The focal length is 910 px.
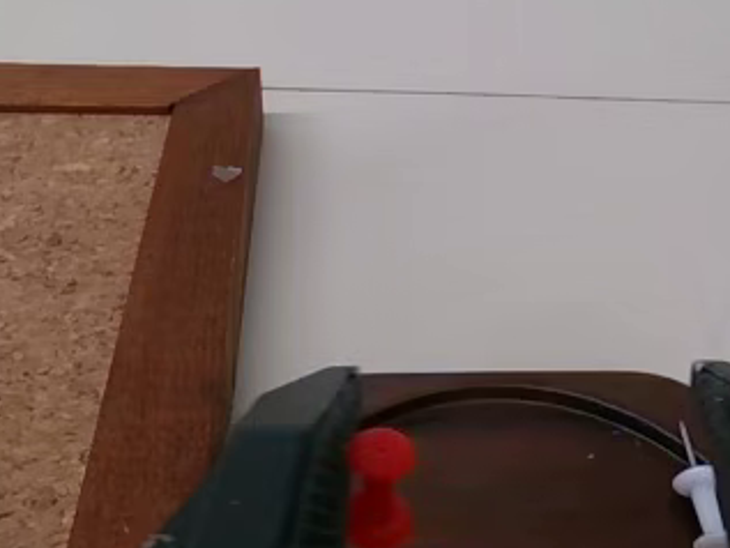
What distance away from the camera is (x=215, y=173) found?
0.642 feet

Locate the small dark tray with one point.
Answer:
(519, 544)

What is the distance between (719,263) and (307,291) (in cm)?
9.5

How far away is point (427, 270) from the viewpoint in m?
0.198

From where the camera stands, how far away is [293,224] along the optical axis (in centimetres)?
20.7

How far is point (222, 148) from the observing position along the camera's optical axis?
203mm

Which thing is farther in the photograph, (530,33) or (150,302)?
(530,33)

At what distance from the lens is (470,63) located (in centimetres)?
26.4

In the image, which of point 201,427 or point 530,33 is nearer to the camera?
point 201,427

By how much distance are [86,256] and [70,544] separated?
0.210 ft

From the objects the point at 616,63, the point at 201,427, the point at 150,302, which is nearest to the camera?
the point at 201,427

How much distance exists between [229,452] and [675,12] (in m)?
0.266

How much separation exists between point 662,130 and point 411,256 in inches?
3.54

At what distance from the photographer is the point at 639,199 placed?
8.71 inches

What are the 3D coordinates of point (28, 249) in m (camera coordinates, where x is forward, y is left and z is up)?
(0.181, 0.065, 0.004)

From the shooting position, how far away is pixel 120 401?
15.2cm

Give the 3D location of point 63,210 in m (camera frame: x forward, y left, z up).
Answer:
(0.190, 0.061, 0.013)

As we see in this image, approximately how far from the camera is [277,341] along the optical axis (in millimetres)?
180
